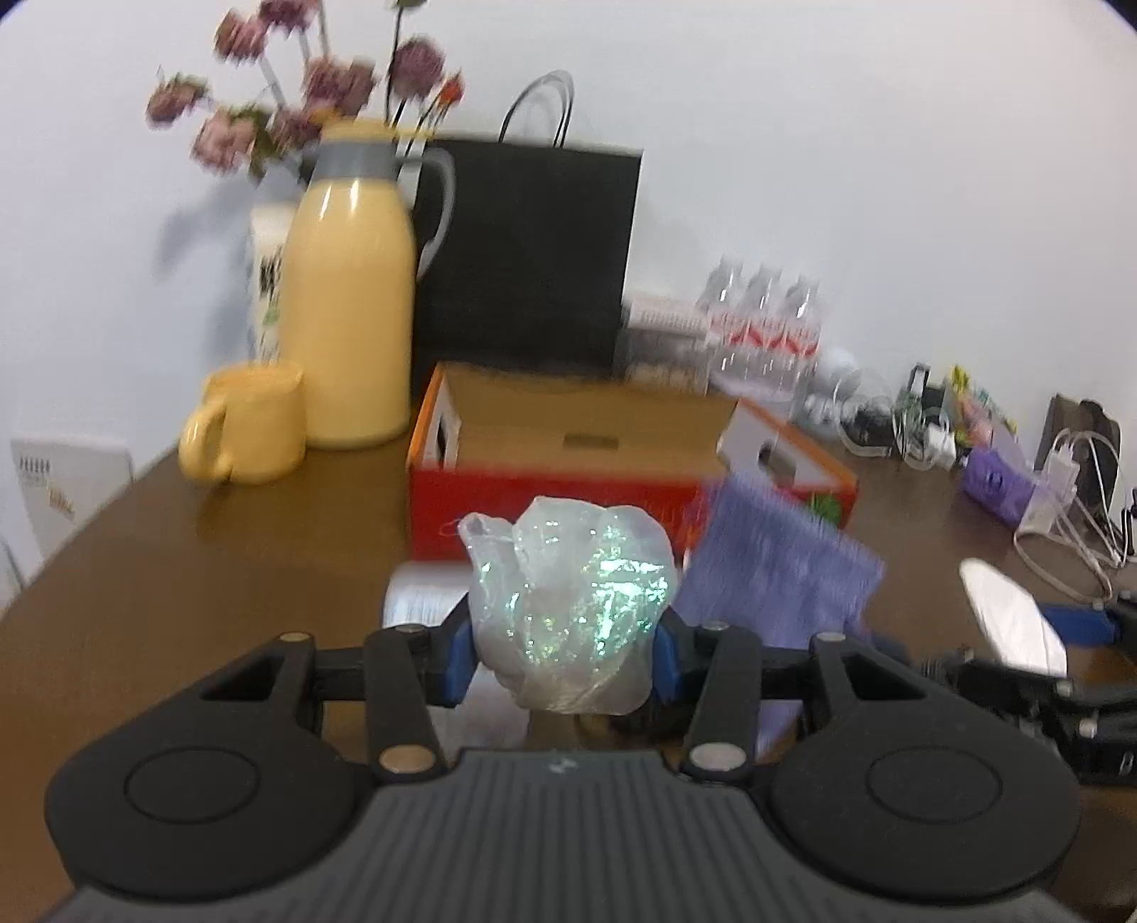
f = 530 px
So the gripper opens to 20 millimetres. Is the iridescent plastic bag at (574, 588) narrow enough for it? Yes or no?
no

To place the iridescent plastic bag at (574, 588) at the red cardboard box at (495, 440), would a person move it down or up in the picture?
up

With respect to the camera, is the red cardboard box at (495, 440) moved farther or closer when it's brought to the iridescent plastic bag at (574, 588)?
closer

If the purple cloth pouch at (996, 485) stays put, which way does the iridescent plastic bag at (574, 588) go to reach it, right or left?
right

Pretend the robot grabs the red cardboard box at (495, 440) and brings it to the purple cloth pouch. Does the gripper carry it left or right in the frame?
right

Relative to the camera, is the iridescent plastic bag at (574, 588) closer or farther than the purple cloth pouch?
closer

